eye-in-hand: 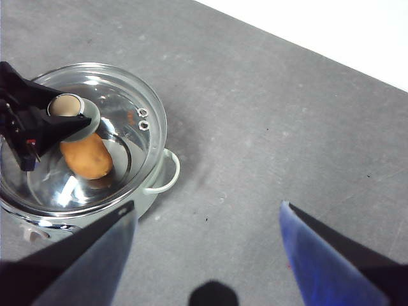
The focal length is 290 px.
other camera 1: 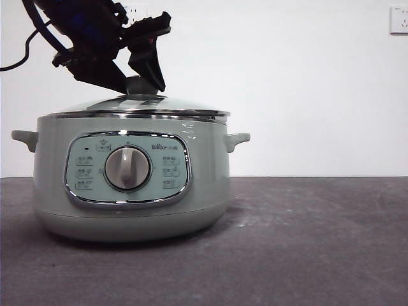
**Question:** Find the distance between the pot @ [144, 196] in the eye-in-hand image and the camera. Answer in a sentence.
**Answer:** The depth of the pot @ [144, 196] in the eye-in-hand image is 417 mm.

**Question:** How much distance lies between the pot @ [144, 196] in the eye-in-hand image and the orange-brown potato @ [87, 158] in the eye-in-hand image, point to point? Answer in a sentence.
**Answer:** The direct distance between the pot @ [144, 196] in the eye-in-hand image and the orange-brown potato @ [87, 158] in the eye-in-hand image works out to 101 mm.

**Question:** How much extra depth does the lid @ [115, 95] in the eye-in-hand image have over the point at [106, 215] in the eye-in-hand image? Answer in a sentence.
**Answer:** The additional distance from the camera to the lid @ [115, 95] in the eye-in-hand image, beyond the point at [106, 215] in the eye-in-hand image, is 343 mm.

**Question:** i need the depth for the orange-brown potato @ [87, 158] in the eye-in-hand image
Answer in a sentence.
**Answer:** The camera sees the orange-brown potato @ [87, 158] in the eye-in-hand image at a depth of 422 mm.

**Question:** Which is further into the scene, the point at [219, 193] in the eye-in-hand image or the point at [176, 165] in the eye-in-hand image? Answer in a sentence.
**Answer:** For the point at [219, 193] in the eye-in-hand image versus the point at [176, 165] in the eye-in-hand image, the deeper object is the point at [219, 193] in the eye-in-hand image.

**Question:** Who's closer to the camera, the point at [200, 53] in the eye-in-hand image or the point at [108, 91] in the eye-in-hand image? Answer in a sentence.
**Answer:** The point at [200, 53] in the eye-in-hand image and the point at [108, 91] in the eye-in-hand image differ in depth, and the closer of them is the point at [108, 91] in the eye-in-hand image.

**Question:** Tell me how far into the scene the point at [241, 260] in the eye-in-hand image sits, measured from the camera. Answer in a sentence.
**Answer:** Seen from the camera, the point at [241, 260] in the eye-in-hand image lies at a depth of 480 mm.

